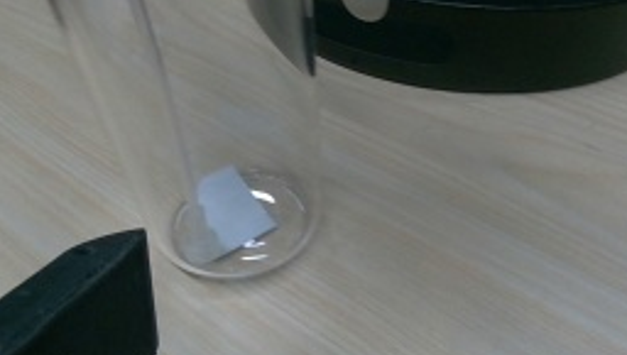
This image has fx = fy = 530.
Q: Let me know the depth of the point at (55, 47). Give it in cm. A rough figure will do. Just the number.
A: 29
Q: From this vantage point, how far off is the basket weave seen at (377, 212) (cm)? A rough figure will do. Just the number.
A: no basket weave visible
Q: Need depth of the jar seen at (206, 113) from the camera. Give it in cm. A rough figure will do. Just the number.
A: 13
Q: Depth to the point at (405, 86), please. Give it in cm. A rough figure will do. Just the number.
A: 25
